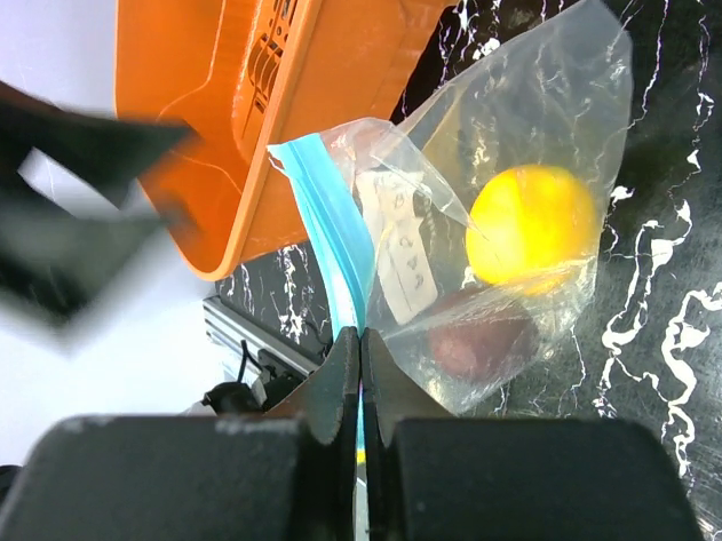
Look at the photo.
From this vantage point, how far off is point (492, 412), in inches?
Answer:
Approximately 17.4 inches.
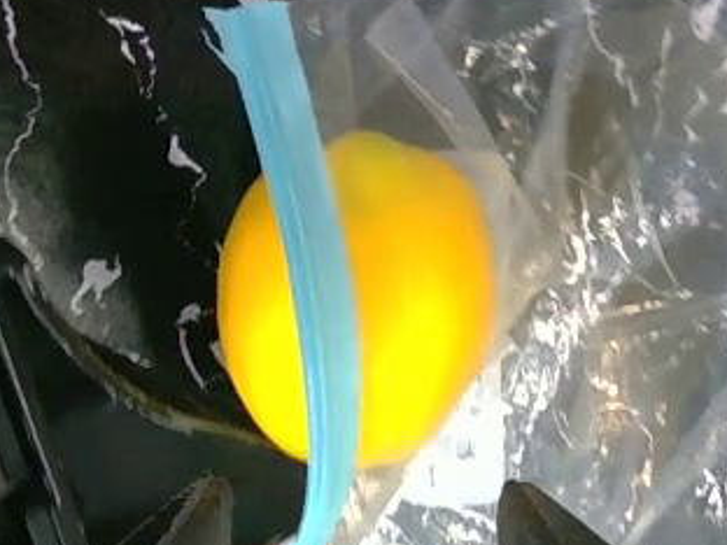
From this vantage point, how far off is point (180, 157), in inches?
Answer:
Approximately 10.1 inches.
